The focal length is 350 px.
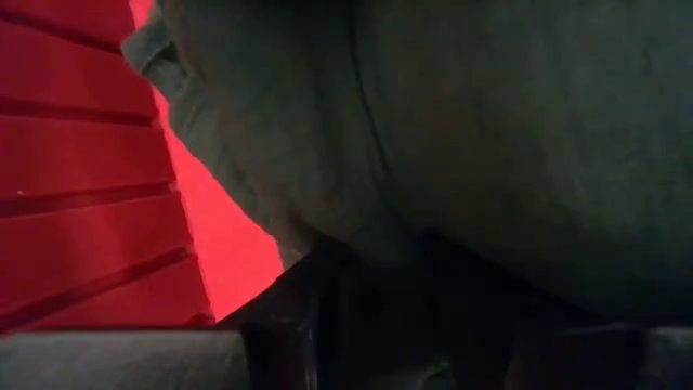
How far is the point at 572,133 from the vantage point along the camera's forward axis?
6.6cm

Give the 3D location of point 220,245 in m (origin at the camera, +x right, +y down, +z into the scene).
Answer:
(-0.061, 0.024, 0.171)

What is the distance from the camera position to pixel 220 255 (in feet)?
0.561

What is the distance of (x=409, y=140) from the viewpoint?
84 mm

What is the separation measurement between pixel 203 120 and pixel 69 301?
0.074 metres

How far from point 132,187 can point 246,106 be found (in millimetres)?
86

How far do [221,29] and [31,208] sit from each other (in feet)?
0.277

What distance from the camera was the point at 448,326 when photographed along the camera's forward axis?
84 mm

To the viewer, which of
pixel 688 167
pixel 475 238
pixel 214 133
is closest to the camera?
pixel 688 167

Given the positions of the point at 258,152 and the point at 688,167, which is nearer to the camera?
the point at 688,167

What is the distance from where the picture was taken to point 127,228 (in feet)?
0.456

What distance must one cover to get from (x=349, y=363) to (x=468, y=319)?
3.6 centimetres

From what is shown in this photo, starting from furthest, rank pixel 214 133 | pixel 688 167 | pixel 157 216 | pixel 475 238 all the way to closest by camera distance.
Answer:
pixel 157 216 > pixel 214 133 > pixel 475 238 > pixel 688 167

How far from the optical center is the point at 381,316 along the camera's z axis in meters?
0.094

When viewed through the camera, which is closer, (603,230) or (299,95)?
(603,230)

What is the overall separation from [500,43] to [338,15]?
0.129 feet

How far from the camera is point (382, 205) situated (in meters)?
0.091

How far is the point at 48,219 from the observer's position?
113 mm

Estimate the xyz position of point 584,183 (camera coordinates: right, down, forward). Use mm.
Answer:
(46, -2, 67)

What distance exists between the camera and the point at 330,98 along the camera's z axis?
89mm

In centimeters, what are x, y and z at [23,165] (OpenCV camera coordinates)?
(-10.2, -1.0, 11.0)

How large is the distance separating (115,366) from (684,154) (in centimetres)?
8.9
